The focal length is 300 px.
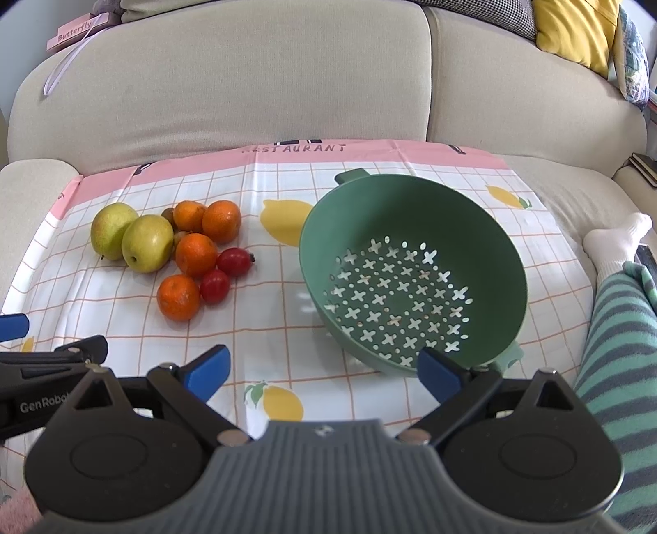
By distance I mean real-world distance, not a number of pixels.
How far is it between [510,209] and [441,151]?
0.17 m

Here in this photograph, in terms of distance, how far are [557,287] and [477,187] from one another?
20.3 cm

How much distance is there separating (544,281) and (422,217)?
0.20 meters

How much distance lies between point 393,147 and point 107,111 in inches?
22.04

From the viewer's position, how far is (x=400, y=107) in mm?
513

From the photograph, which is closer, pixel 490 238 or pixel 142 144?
pixel 490 238

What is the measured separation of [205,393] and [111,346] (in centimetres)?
23.7

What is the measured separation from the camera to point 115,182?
0.44m

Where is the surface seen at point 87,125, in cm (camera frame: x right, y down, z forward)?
(-48.2, -30.6, 42.8)

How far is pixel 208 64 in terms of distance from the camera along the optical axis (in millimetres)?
423

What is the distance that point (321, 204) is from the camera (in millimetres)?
264

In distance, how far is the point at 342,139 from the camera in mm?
530

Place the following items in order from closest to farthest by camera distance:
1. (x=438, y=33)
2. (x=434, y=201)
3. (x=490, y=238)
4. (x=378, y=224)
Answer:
(x=490, y=238) < (x=434, y=201) < (x=378, y=224) < (x=438, y=33)

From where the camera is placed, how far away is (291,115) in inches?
19.76

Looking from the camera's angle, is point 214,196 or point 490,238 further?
point 214,196

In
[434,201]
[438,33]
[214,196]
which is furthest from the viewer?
[438,33]

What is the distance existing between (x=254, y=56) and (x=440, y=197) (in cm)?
41.0

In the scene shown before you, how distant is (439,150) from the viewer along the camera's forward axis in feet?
1.65

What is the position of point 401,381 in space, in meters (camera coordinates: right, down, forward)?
(0.068, 0.094, 0.256)

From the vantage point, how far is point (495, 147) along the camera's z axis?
56.7 cm

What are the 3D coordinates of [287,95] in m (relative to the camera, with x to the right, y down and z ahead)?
(-0.065, -0.320, 0.479)

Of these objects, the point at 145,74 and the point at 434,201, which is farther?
the point at 145,74

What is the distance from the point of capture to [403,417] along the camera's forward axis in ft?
0.79
